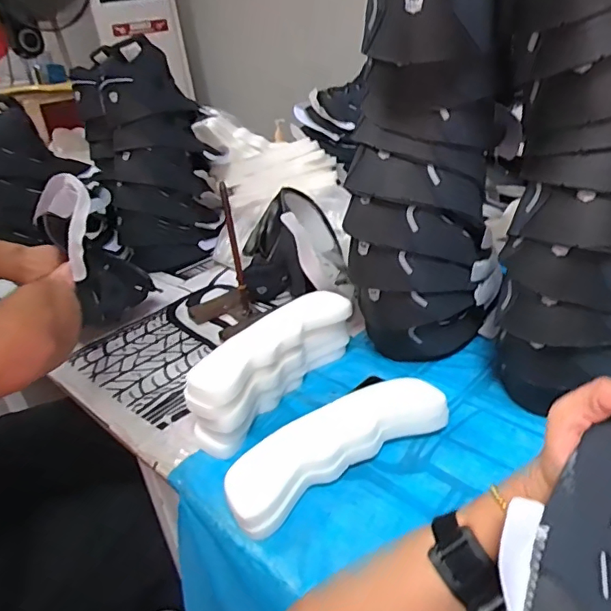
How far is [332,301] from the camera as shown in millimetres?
734

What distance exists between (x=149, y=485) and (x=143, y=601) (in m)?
0.249

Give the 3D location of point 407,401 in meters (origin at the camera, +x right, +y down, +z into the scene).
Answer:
(0.116, 0.110, 0.588)

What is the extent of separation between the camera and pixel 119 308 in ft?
3.063

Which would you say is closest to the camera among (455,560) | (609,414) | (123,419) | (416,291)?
(609,414)

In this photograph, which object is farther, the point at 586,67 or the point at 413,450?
the point at 413,450

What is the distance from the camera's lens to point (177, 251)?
120.6 cm

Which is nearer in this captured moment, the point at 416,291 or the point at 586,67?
the point at 586,67

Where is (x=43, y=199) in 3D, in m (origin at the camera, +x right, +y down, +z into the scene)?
(-0.473, -0.191, 0.930)

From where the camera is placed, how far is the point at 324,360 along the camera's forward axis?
75.2cm

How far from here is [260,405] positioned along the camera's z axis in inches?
26.13

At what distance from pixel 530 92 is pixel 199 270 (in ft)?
2.734

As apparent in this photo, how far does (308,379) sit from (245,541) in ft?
0.850

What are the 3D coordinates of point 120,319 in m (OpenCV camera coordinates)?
(-0.354, 0.026, 0.985)

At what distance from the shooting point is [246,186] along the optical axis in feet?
4.078

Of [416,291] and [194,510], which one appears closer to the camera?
[194,510]

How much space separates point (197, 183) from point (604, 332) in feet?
2.979

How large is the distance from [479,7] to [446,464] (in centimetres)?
46.8

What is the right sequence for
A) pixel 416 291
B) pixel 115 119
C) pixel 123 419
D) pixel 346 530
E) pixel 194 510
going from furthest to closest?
1. pixel 115 119
2. pixel 123 419
3. pixel 416 291
4. pixel 194 510
5. pixel 346 530

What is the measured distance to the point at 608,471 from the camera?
1.021 feet

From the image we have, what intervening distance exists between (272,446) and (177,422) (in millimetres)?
186

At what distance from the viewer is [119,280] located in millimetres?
951

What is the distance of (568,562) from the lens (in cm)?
30.6
